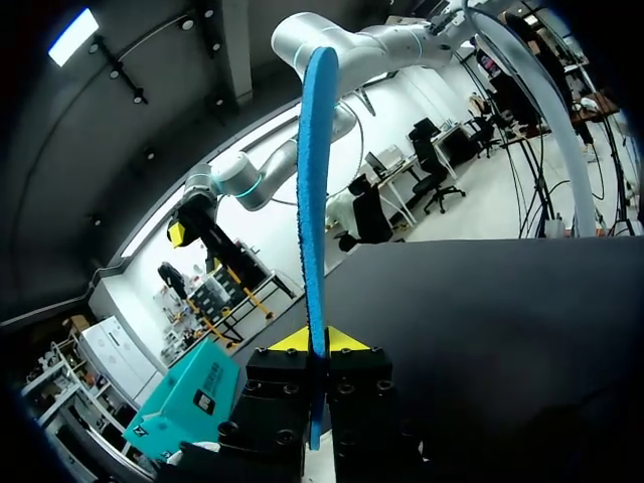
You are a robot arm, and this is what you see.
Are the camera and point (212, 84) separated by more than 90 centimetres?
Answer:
yes
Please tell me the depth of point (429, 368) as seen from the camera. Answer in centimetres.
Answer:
Approximately 21.6 centimetres.
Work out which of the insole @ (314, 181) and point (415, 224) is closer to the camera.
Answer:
The insole @ (314, 181) is the nearer one.
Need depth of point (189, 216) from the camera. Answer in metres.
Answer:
About 0.355 metres.
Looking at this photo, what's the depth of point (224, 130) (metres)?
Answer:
It's roughly 2.624 metres from the lens.
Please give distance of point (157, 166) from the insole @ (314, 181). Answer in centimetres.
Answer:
It's about 362.6 centimetres.
